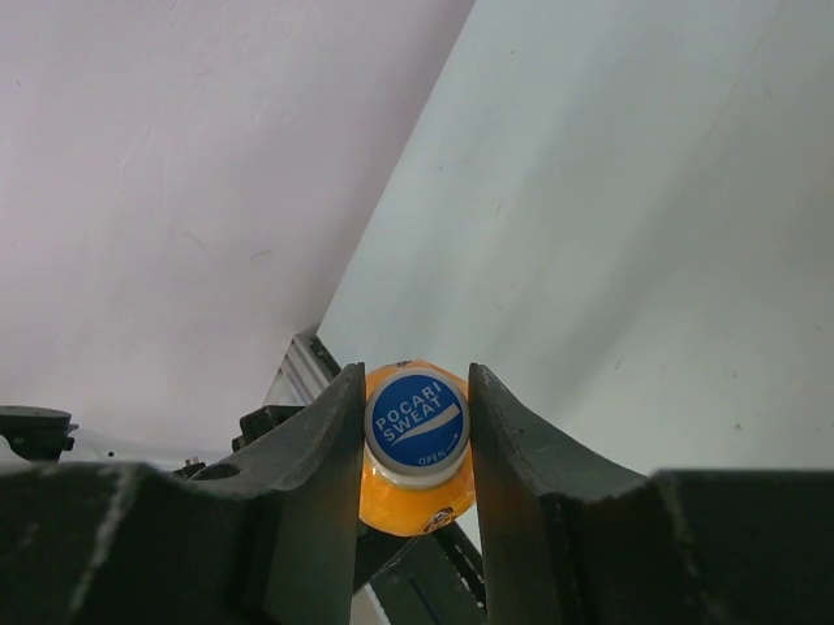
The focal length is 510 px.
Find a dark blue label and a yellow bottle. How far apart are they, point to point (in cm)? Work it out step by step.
Dark blue label: at (418, 413), depth ≈ 13.1 cm
Yellow bottle: at (418, 481), depth ≈ 13.0 cm
Gap in the image plane ≈ 1.7 cm
Depth gap = 13.1 - 13.0 = 0.1 cm
Straight-line distance = √(gap in the image plane² + depth gap²) = √(1.7² + 0.1²) = 1.7 cm
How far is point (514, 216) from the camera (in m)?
0.578
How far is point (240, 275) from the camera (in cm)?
79.5
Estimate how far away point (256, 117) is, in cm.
70.0
